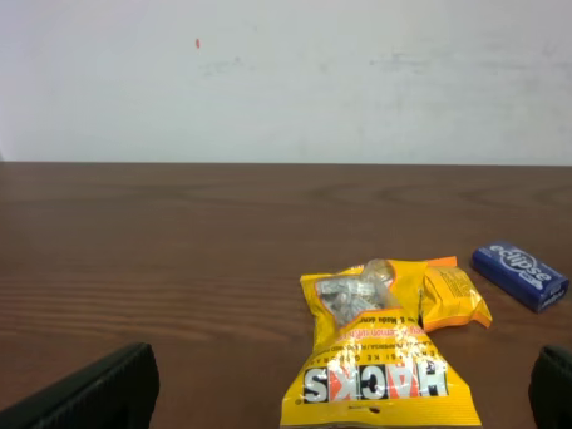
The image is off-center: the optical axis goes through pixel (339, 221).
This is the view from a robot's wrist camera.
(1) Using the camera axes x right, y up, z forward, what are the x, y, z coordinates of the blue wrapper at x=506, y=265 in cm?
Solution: (14.6, -3.8, 35.9)
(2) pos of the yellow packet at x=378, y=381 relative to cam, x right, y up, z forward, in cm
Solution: (2.2, -9.6, 24.4)
